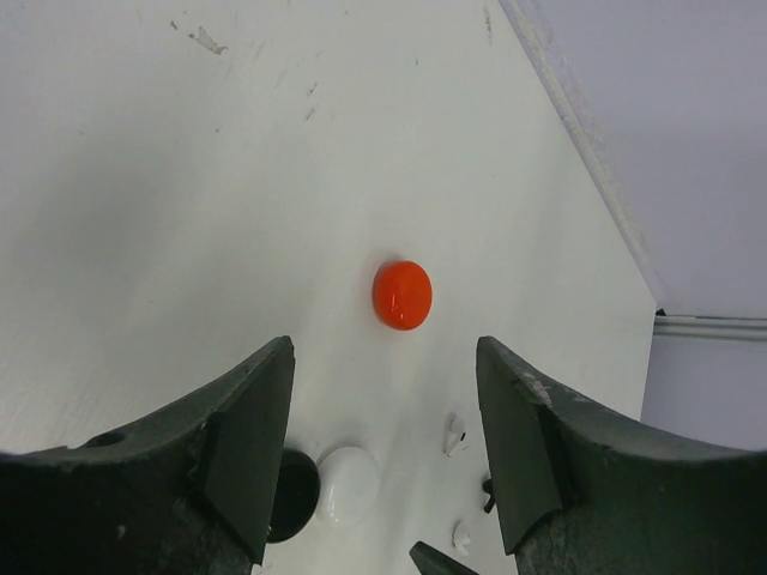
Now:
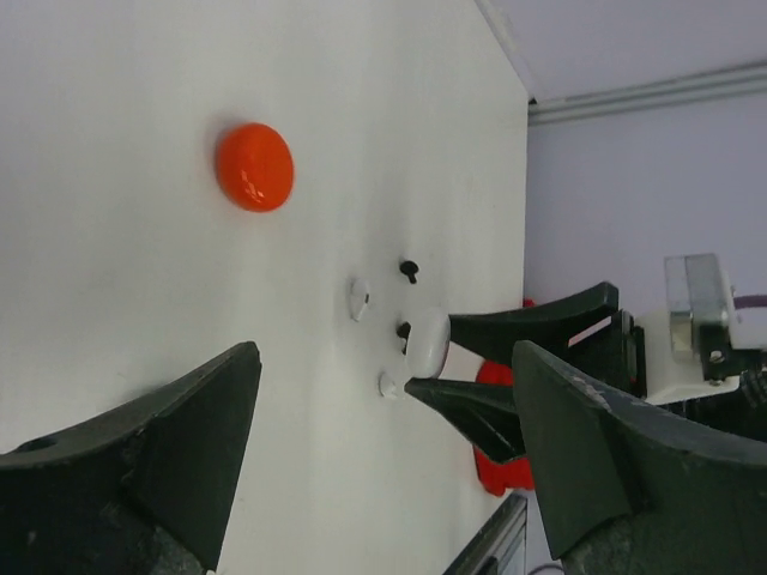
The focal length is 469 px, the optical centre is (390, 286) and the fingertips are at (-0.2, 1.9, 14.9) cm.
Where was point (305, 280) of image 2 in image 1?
[414, 399]
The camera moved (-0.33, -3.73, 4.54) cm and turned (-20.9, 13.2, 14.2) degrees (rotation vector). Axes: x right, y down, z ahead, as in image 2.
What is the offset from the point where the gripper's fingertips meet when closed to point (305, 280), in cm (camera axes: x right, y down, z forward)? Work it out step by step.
Same point in image 1: (414, 399)
Lens distortion: small
With the camera's turn undone = (414, 399) rotated by (20.9, -13.2, -14.2) degrees = (311, 231)
Parallax in y = 231 - 280 = -49 px
Pixels from centre = 231 - 286 = -55 px
Depth = (focal length × move down - pixels from centre × move ahead) / parallax = (469 × (-3.73) - (-55) × 4.54) / (-49) = (-1749.37 - (-249.7)) / (-49) = -1499.67 / (-49) = 30.6 cm
Right of the camera = (x - centre x) × depth / focal length = (305 - 390) × 30.6 / 469 = -5.5 cm
Down from the camera = (y - centre y) × depth / focal length = (280 - 286) × 30.6 / 469 = -0.4 cm
Offset = (right, down, depth) - fingertips = (-5.5, -0.4, 30.6) - (-0.2, 1.9, 14.9) = (-5.3, -2.3, 15.7) cm
If I closed now, would that point be between the fingertips? no
